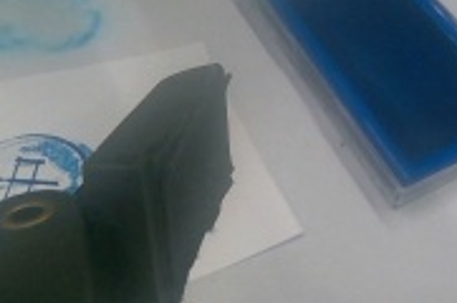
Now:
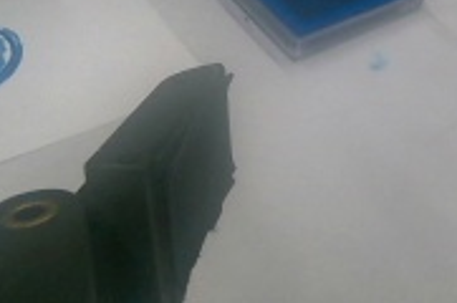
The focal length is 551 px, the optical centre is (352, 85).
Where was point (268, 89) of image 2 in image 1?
[364, 245]
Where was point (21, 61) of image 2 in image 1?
hidden
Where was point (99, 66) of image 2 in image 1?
hidden
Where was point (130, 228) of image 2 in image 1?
on the gripper
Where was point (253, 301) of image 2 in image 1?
out of view
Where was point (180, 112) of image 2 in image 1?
on the gripper
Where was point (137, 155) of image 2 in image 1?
on the gripper
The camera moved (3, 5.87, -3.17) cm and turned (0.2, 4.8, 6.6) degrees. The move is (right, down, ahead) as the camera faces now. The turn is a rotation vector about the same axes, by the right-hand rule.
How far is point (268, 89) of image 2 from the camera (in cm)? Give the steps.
Match in image 1: (364, 245)
Lens distortion: small
Corrected for the turn = (364, 245) rotated by (-0.2, -4.8, -6.6) degrees = (336, 247)
Disparity in y = 247 - 89 = 158 px
Pixels from centre = 247 - 85 = 162 px
Depth = (focal length × move down - pixels from centre × move ahead) / disparity = (551 × 5.87 - 162 × (-3.17)) / 158 = (3234.37 - (-513.54)) / 158 = 3747.91 / 158 = 23.7 cm
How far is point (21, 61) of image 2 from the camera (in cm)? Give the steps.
Match in image 1: hidden, so can't triangulate
Depth by eye ≈ 21.7 cm
